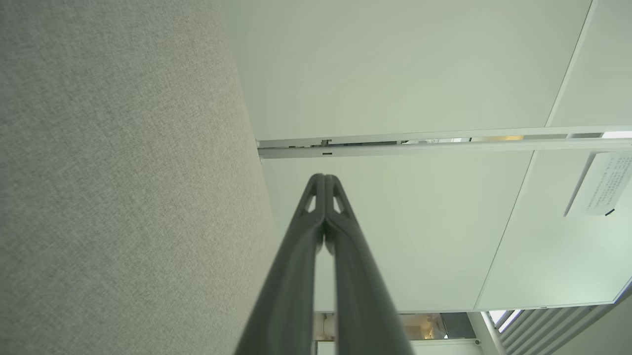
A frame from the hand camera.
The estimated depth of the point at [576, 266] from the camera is 103.6 cm.
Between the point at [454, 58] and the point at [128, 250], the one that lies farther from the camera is the point at [454, 58].
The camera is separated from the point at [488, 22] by 63.3 cm.
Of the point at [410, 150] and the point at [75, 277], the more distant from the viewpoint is the point at [410, 150].
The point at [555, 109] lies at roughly 73.0 cm from the camera.
